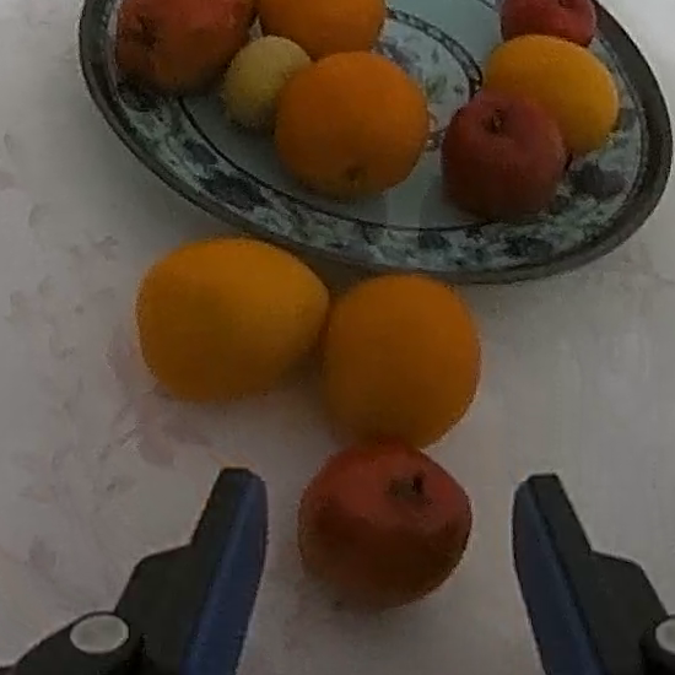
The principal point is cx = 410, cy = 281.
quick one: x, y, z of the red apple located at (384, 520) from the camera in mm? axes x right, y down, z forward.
0, 36, 120
